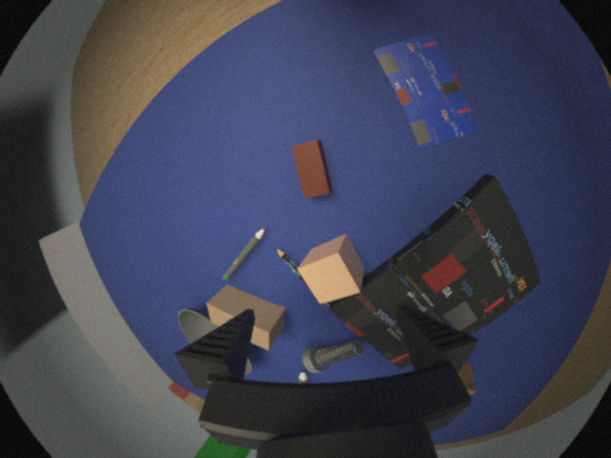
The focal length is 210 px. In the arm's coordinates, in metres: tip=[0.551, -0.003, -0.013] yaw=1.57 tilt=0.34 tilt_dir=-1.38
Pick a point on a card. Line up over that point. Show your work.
Card: pixel (427, 90)
Spot straight below the gripper: (334, 297)
Gap right in the image ≈ 0.060 m
Gap up in the image ≈ 0.162 m
Image right, in the arm's axes = (cos(yaw), sin(yaw)) = (cos(1.57), sin(1.57)) = (0.001, 1.000)
Image up, in the arm's axes = (-sin(yaw), cos(yaw)) = (-1.000, 0.001)
Move = gap right · image right + gap up · image up = 0.060 · (0.001, 1.000) + 0.162 · (-1.000, 0.001) = (-0.162, 0.060) m
New position = tip + move = (0.551, -0.003) + (-0.162, 0.060) = (0.389, 0.057) m
Length of the move = √((-0.162)² + 0.060²) = 0.173 m
Lined up before the move (within 0.02 m)? 0.173 ≥ 0.02, so no
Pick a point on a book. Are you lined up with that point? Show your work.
Book: pixel (447, 274)
Spot straight below the gripper: (334, 297)
Gap right in the image ≈ 0.090 m
Gap up in the image ≈ 0.023 m
Image right, in the arm's axes = (cos(yaw), sin(yaw)) = (cos(1.57), sin(1.57)) = (0.001, 1.000)
Image up, in the arm's axes = (-sin(yaw), cos(yaw)) = (-1.000, 0.001)
Move = gap right · image right + gap up · image up = 0.090 · (0.001, 1.000) + 0.023 · (-1.000, 0.001) = (-0.023, 0.090) m
New position = tip + move = (0.551, -0.003) + (-0.023, 0.090) = (0.528, 0.087) m
Length of the move = √((-0.023)² + 0.090²) = 0.093 m
Lined up (within 0.02 m)? 0.093 ≥ 0.02, so no
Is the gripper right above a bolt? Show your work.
Bolt: pixel (332, 354)
Spot straight below the gripper: (334, 297)
Gap right in the image ≈ 0.002 m
Gap up in the image ≈ -0.094 m
Image right, in the arm's axes = (cos(yaw), sin(yaw)) = (cos(1.57), sin(1.57)) = (0.001, 1.000)
Image up, in the arm's axes = (-sin(yaw), cos(yaw)) = (-1.000, 0.001)
Move = gap right · image right + gap up · image up = 0.002 · (0.001, 1.000) + (-0.094) · (-1.000, 0.001) = (0.094, 0.002) m
New position = tip + move = (0.551, -0.003) + (0.094, 0.002) = (0.645, -0.001) m
Length of the move = √(0.094² + 0.002²) = 0.094 m
Lined up (within 0.02 m)? 0.094 ≥ 0.02, so no
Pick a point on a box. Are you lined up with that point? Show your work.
Box: pixel (242, 301)
Spot straight below the gripper: (334, 297)
Gap right in the image ≈ -0.111 m
Gap up in the image ≈ -0.054 m
Image right, in the arm's axes = (cos(yaw), sin(yaw)) = (cos(1.57), sin(1.57)) = (0.001, 1.000)
Image up, in the arm's axes = (-sin(yaw), cos(yaw)) = (-1.000, 0.001)
Move = gap right · image right + gap up · image up = -0.111 · (0.001, 1.000) + (-0.054) · (-1.000, 0.001) = (0.054, -0.111) m
New position = tip + move = (0.551, -0.003) + (0.054, -0.111) = (0.605, -0.114) m
Length of the move = √(0.054² + (-0.111)²) = 0.123 m
Lined up (within 0.02 m)? 0.123 ≥ 0.02, so no
